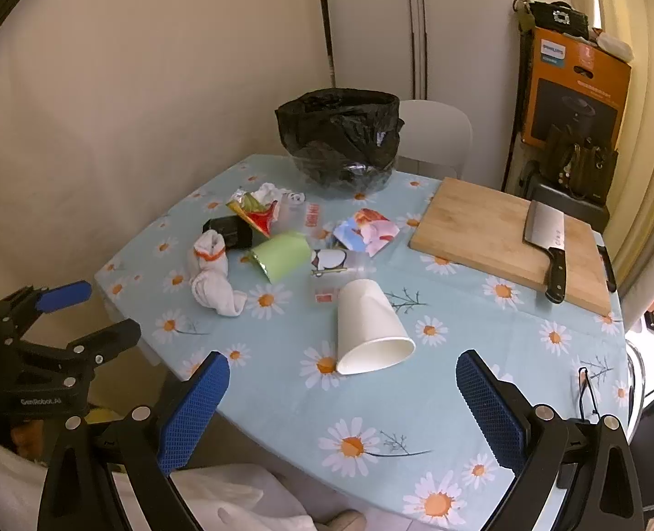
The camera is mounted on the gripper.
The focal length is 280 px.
### Could you work out the distance between the surface at (x=519, y=194) and the surface at (x=403, y=273)?
a) 0.984 m
b) 0.636 m
a) 0.984 m

### What's the z-distance of the surface at (x=403, y=273) from the camera?
a) 0.067 m
b) 0.217 m
c) 0.121 m
d) 0.389 m
d) 0.389 m

### camera to the surface at (x=201, y=452) distance pls
a) 0.420 m
b) 0.829 m
c) 3.233 m
d) 1.637 m
b) 0.829 m

### The surface at (x=340, y=482) and the surface at (x=519, y=194): which one is nearer to the camera?
a) the surface at (x=340, y=482)
b) the surface at (x=519, y=194)
a) the surface at (x=340, y=482)

### Work out how far the surface at (x=400, y=234) is from the camera's viewpoint.
a) 1.687 m
b) 0.873 m
c) 0.452 m
d) 3.260 m
c) 0.452 m

### Please tell me the depth of the surface at (x=280, y=262) as seen from the camera.
a) 0.253 m
b) 0.405 m
b) 0.405 m

